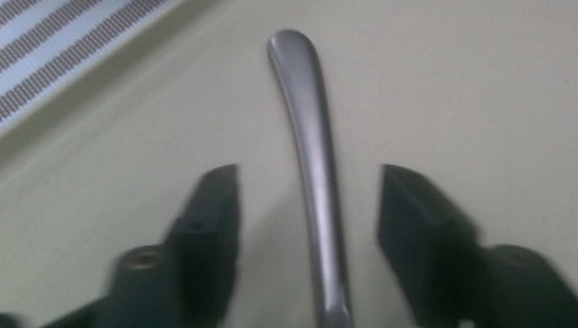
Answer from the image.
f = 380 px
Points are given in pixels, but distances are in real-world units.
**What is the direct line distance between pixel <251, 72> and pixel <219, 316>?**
Around 103 mm, point to point.

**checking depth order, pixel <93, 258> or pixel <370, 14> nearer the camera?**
That's pixel <93, 258>.

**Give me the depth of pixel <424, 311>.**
Maybe 77 mm.

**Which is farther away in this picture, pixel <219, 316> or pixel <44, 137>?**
Pixel <44, 137> lies farther out.

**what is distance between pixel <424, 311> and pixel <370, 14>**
Around 128 mm, point to point.

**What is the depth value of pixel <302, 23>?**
The camera is 162 mm from pixel <302, 23>.

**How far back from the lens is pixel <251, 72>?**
Depth: 154 mm.

